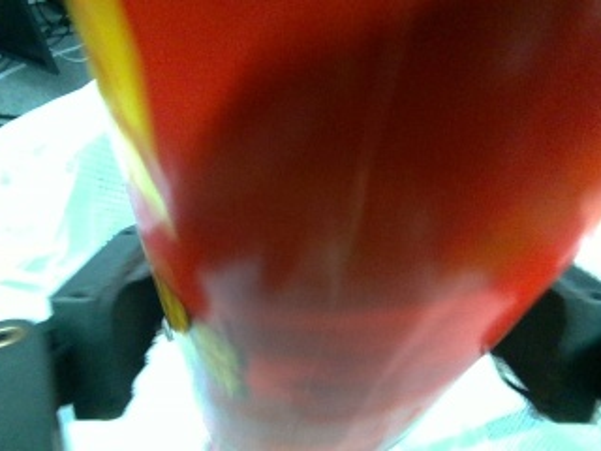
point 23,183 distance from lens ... 146 mm
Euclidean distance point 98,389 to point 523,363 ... 82 mm
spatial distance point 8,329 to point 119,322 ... 17 mm
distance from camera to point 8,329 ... 64 mm
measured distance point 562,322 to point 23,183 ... 169 mm
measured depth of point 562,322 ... 74 mm
